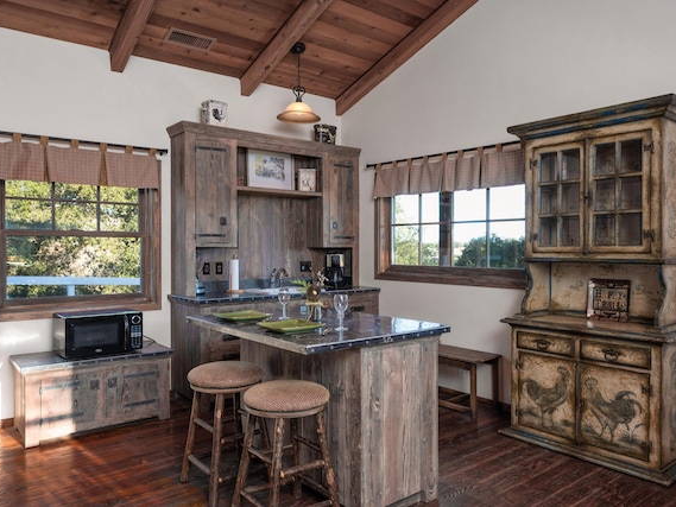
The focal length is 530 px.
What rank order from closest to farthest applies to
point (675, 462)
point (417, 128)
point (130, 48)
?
point (675, 462) → point (130, 48) → point (417, 128)

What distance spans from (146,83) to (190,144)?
2.20 feet

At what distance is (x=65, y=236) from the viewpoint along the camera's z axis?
4.30 m

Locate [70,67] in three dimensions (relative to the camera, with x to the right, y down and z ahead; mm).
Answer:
(-2098, -1464, 4217)

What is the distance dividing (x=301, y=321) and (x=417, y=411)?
2.49 ft

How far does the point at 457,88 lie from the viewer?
471 centimetres

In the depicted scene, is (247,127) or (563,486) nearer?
(563,486)

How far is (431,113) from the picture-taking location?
496 cm

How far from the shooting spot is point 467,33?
464 cm

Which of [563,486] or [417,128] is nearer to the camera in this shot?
[563,486]

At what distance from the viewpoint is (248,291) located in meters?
4.93

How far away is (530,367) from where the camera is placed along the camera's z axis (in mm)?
3622

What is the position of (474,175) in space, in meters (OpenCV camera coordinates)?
(1.16, -0.67, 4.53)

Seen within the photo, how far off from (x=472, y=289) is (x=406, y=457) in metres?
2.22

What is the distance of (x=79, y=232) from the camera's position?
4.35 m

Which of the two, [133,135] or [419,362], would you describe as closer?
[419,362]

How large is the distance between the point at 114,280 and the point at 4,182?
3.64 feet

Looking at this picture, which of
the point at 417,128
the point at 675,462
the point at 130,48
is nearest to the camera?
the point at 675,462

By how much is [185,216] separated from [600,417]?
3417 mm

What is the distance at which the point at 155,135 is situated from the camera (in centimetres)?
465

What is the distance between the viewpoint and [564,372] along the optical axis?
11.2ft

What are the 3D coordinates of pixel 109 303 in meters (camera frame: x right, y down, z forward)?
(-1.90, 0.42, 4.46)

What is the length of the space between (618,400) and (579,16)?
270cm
